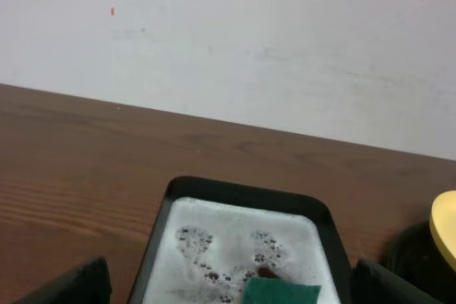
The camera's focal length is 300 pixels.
Aligning with the green sponge. Lateral correction? Vertical correction (centimeters)? Number only. Use signs: + is left and down.
(-4, 14)
Depth estimate for the green sponge, please. Answer in centimeters. Number only.
25
